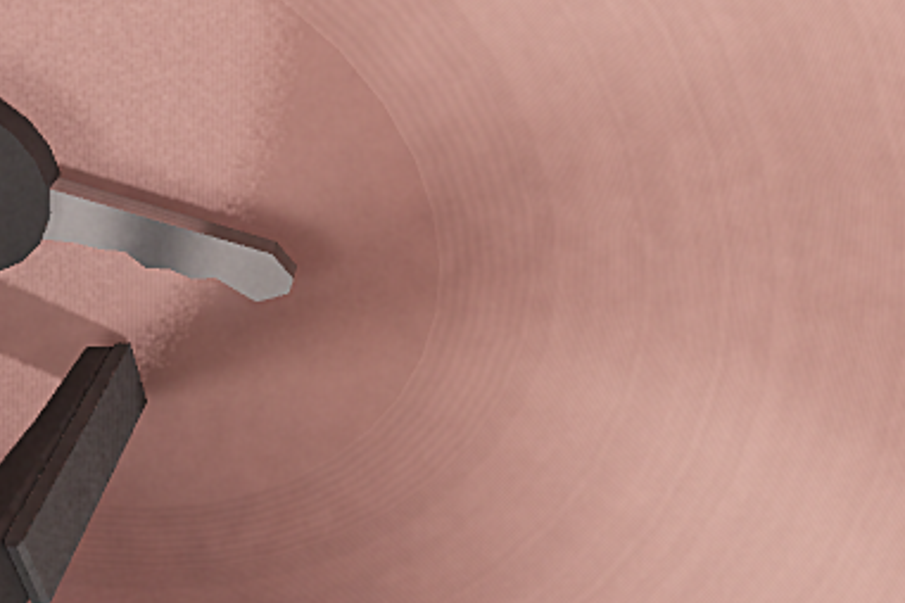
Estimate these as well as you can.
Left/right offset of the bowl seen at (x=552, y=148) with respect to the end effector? 0.4 centimetres to the right
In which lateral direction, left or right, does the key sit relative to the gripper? Left
